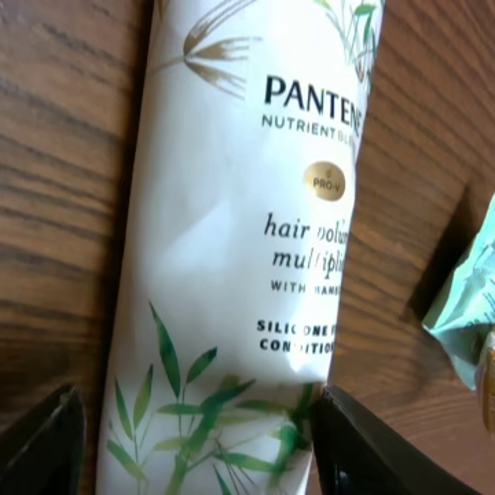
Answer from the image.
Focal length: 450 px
Estimate the straight-line distance from the gripper tips to the teal packet at [480, 290]. Reply in plain English.
Answer: The teal packet at [480, 290] is 0.195 m away.
